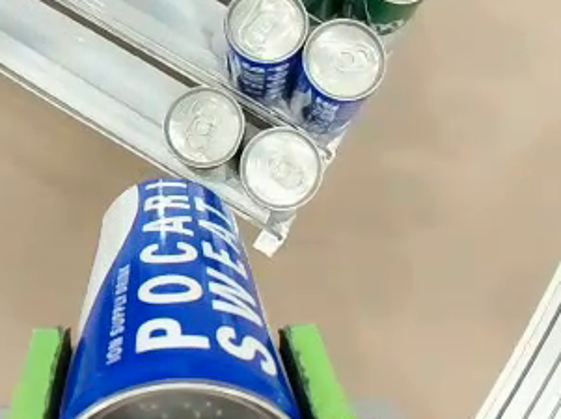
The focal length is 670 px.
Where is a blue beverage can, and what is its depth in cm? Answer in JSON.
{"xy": [265, 19], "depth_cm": 40.8}
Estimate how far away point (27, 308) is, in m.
0.542
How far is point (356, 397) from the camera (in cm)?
50.6
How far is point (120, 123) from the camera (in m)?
0.547
